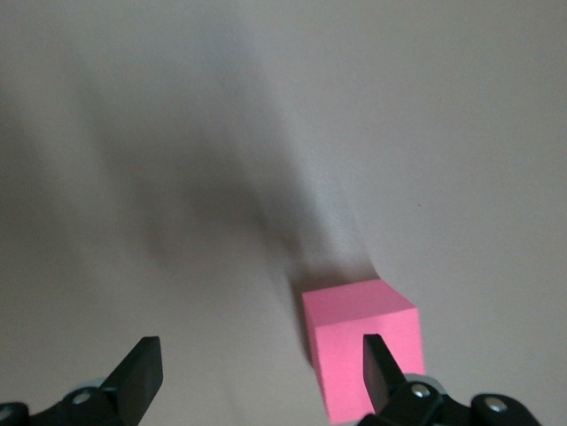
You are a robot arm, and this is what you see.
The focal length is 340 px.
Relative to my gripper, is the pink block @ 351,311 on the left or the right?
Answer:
right
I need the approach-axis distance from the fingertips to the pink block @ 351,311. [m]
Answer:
0.034 m
